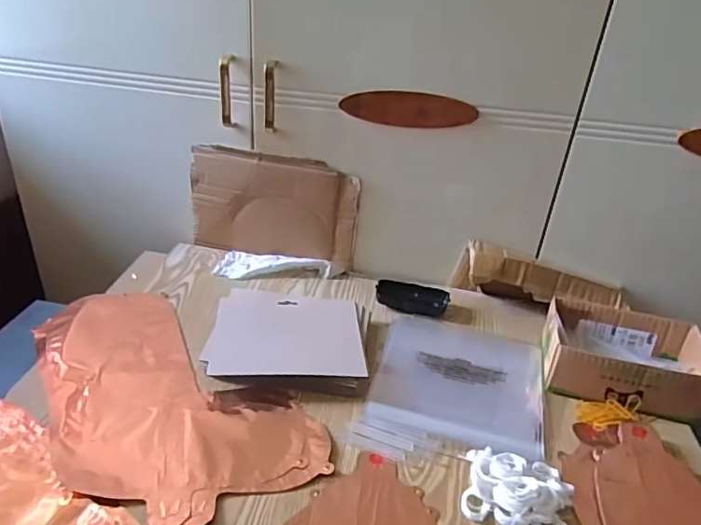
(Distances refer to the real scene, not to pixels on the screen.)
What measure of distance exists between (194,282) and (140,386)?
24.6cm

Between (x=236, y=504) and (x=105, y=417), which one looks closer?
(x=236, y=504)

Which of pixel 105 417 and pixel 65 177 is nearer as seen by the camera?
pixel 105 417

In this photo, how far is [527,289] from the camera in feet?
2.807

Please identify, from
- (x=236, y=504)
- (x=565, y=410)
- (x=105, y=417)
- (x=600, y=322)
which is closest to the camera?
(x=236, y=504)

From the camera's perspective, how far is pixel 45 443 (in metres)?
0.558

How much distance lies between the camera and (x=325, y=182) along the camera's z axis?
2.883 ft

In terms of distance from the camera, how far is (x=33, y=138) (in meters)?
1.013

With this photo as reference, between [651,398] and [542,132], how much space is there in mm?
388

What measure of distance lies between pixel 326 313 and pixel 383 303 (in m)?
0.111

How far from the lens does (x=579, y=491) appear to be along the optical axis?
573mm

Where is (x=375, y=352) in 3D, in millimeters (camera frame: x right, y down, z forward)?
(33, 125, 749)

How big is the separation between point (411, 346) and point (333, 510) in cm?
28.7

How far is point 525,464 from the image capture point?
585 mm

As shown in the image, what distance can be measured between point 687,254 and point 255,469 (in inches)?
28.80

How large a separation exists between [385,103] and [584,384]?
0.473 m

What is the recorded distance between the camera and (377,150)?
85.4 centimetres

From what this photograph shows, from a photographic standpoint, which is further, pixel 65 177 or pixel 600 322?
pixel 65 177

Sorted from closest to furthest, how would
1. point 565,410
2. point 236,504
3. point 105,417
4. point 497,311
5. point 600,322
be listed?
point 236,504 < point 105,417 < point 565,410 < point 600,322 < point 497,311

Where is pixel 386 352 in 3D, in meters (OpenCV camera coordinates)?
(0.048, 0.123, 0.749)

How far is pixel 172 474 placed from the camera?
539 millimetres

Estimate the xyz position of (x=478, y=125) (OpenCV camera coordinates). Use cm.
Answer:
(18.4, -19.8, 82.6)

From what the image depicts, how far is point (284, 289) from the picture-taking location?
879mm
